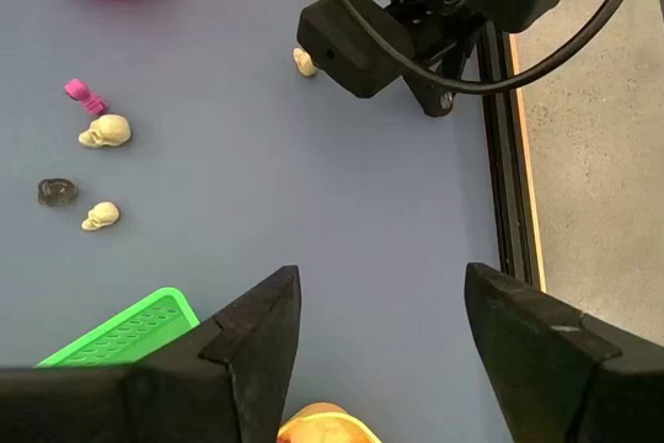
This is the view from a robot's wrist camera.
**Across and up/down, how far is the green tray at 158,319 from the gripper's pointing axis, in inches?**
5.0in to the left and 3.5in down.

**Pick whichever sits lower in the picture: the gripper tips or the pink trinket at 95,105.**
The gripper tips.

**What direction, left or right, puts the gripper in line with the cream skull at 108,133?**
Left.

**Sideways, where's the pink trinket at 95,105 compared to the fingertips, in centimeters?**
18.3cm to the left.

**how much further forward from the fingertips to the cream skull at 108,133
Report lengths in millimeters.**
~178mm.

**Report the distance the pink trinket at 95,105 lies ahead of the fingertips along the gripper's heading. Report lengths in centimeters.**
~19.0cm.

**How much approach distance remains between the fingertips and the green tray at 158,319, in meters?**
~0.114m.

